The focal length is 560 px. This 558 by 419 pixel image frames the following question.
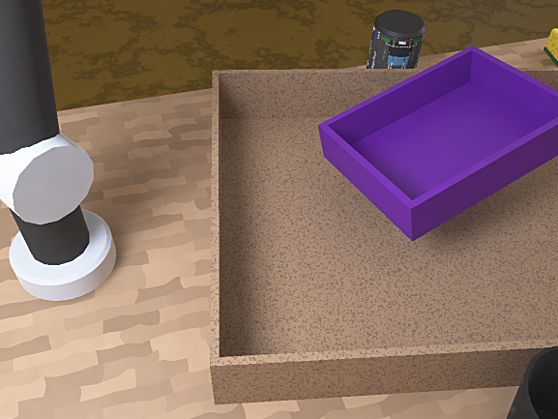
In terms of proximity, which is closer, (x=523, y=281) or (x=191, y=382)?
(x=191, y=382)

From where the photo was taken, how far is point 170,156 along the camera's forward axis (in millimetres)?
711

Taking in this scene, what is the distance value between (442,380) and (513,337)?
0.341 feet

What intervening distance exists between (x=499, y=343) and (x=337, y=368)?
137 mm

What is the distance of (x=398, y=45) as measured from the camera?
0.704 metres

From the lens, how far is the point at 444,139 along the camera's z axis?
0.632 metres

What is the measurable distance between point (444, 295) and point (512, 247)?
0.366 feet

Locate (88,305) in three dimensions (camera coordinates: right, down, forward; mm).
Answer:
(-190, 95, 564)

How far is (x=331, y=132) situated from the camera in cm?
61.3

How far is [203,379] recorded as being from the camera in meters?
0.515

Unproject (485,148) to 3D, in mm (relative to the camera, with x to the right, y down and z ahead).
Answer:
(225, -66, 610)

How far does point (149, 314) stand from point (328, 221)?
0.731ft

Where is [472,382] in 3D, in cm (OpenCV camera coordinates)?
(17.5, 15.7, 50.6)

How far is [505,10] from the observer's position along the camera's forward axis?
2448mm

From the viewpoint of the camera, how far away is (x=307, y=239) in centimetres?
62.5

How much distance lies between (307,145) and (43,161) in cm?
36.1

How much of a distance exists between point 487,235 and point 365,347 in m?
0.211

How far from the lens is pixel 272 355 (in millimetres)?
451

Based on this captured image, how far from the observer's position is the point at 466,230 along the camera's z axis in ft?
2.104
